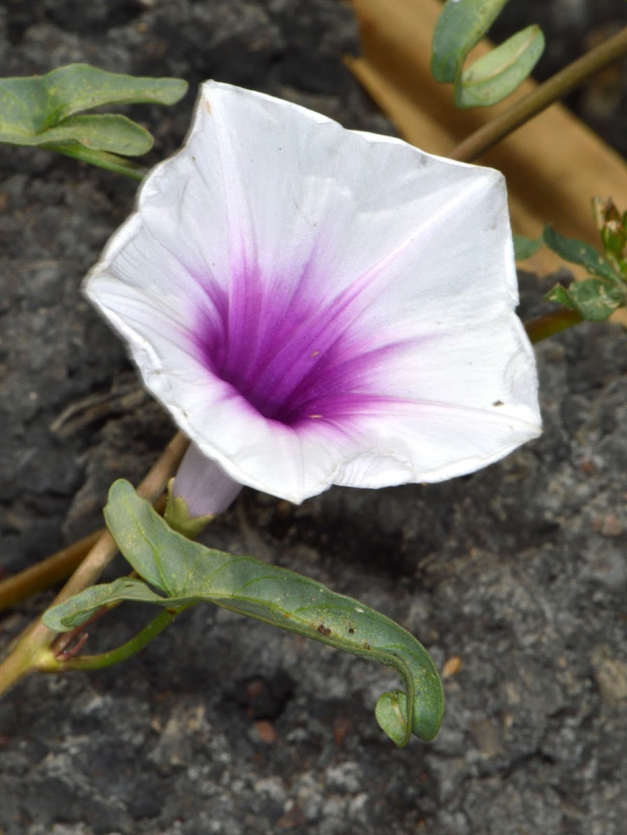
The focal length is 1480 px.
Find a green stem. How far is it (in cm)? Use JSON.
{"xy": [112, 654], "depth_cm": 17.4}
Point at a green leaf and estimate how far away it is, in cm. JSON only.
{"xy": [262, 605], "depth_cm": 16.1}
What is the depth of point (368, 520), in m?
0.214
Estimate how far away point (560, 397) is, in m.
0.224
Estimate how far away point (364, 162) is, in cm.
16.2
